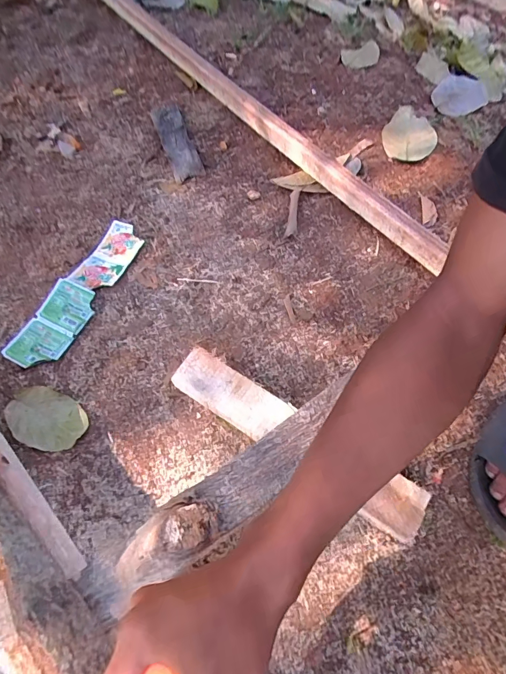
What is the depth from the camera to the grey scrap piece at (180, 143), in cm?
76.4
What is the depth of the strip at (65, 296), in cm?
59.9
